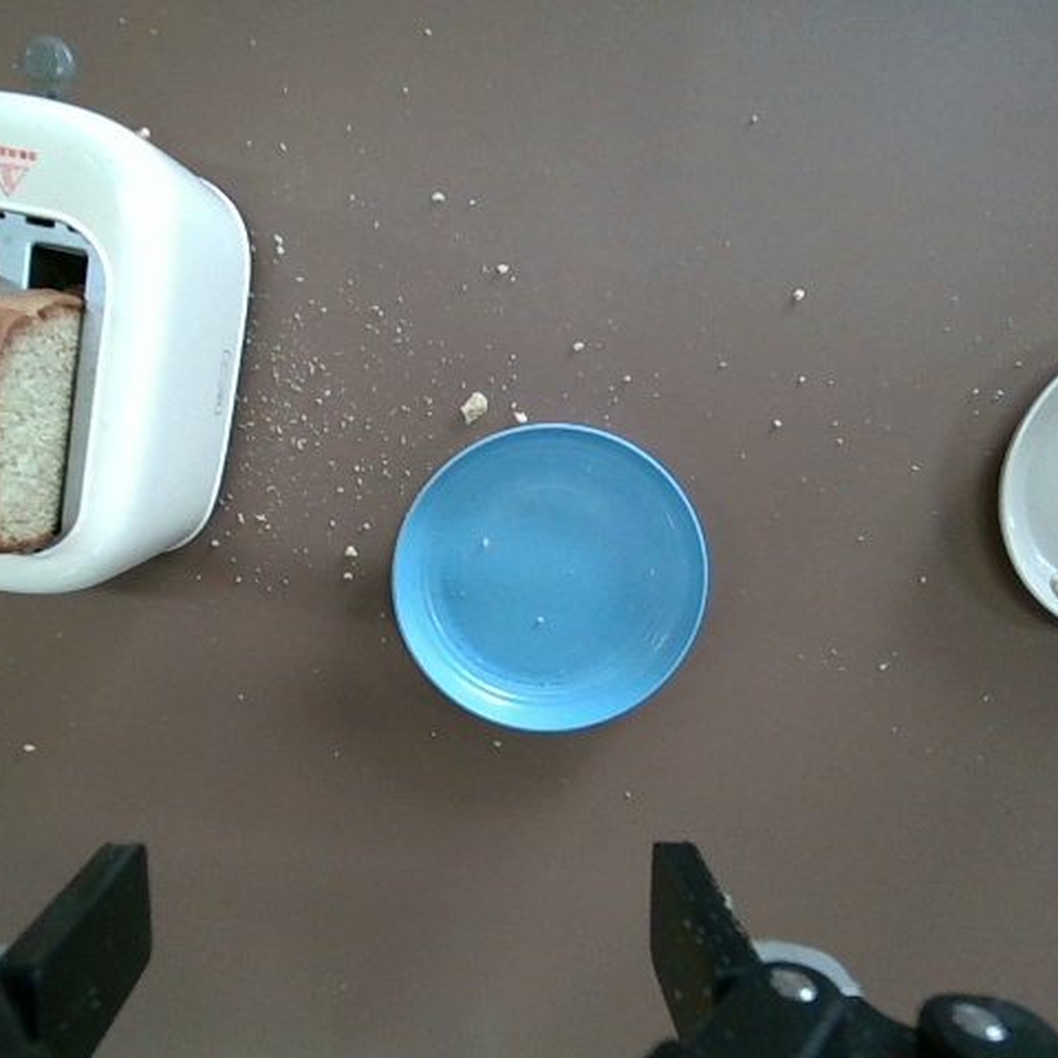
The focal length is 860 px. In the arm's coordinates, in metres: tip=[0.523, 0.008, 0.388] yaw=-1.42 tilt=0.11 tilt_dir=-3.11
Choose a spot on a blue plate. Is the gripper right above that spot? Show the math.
Blue plate: pixel (549, 574)
Spot straight below the gripper: (448, 515)
Gap right in the picture ≈ 0.065 m
Gap up in the picture ≈ -0.041 m
Picture right, in the arm's axes = (cos(yaw), sin(yaw)) = (cos(-1.42), sin(-1.42)) = (0.150, -0.989)
Picture up, in the arm's axes = (-sin(yaw), cos(yaw)) = (0.989, 0.150)
Move = gap right × picture right + gap up × picture up = 0.065 × (0.150, -0.989) + (-0.041) × (0.989, 0.150) = (-0.031, -0.070) m
Goal = tip + move = (0.523, 0.008) + (-0.031, -0.070) = (0.492, -0.062) m
Length of the move = √((-0.031)² + (-0.070)²) = 0.077 m
Lined up (within 0.02 m)? 0.077 ≥ 0.02, so no
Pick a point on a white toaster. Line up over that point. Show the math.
White toaster: pixel (153, 331)
Spot straight below the gripper: (448, 515)
Gap right in the picture ≈ -0.128 m
Gap up in the picture ≈ 0.110 m
Picture right, in the arm's axes = (cos(yaw), sin(yaw)) = (cos(-1.42), sin(-1.42)) = (0.150, -0.989)
Picture up, in the arm's axes = (-sin(yaw), cos(yaw)) = (0.989, 0.150)
Move = gap right × picture right + gap up × picture up = -0.128 × (0.150, -0.989) + 0.110 × (0.989, 0.150) = (0.090, 0.143) m
Goal = tip + move = (0.523, 0.008) + (0.090, 0.143) = (0.613, 0.151) m
Length of the move = √(0.090² + 0.143²) = 0.169 m
Lined up before the move (within 0.02 m)? 0.169 ≥ 0.02, so no
